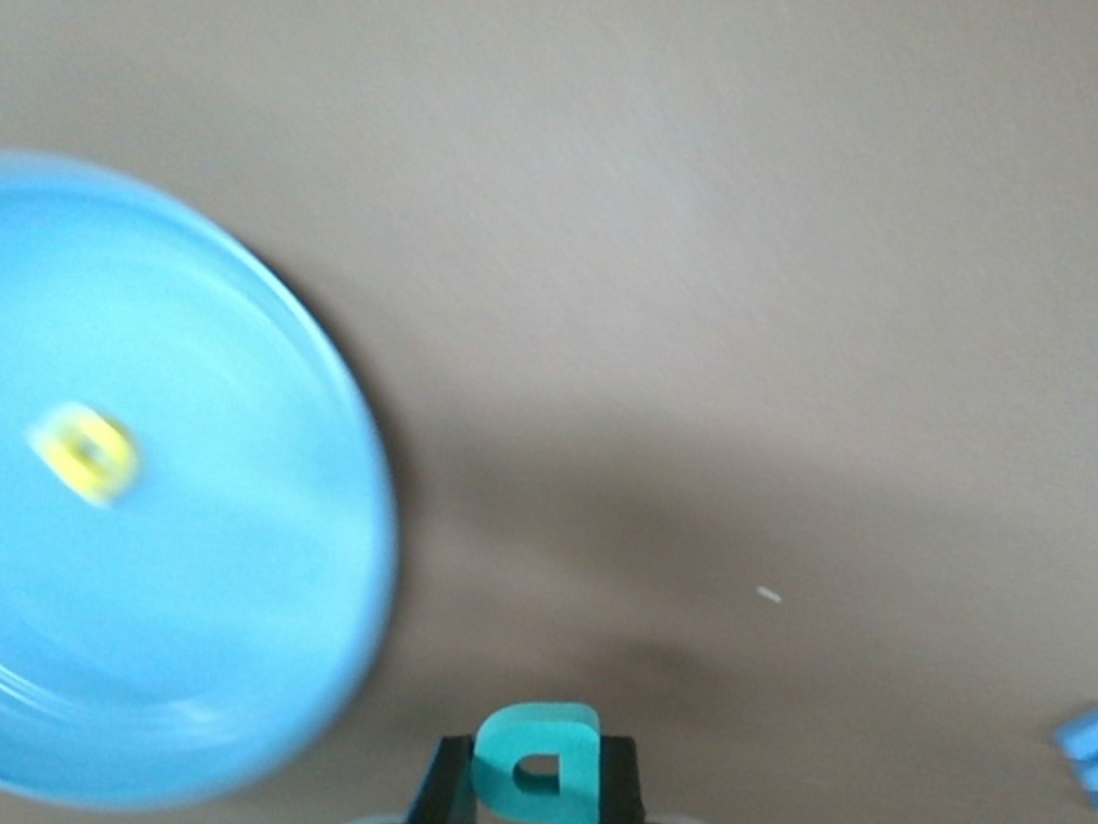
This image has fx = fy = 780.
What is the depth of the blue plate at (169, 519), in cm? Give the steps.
Physical size ≈ 18.8 cm
Edges: (166, 805), (167, 197)
Size in pixels = sqrt((167 - 166)^2 + (805 - 197)^2) = 608 px
Depth = focal length * physical size / size in pixels = 780 * 18.8 / 608 = 24.1 cm
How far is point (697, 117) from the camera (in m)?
0.23
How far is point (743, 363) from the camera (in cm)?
24.1
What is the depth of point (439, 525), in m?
0.25
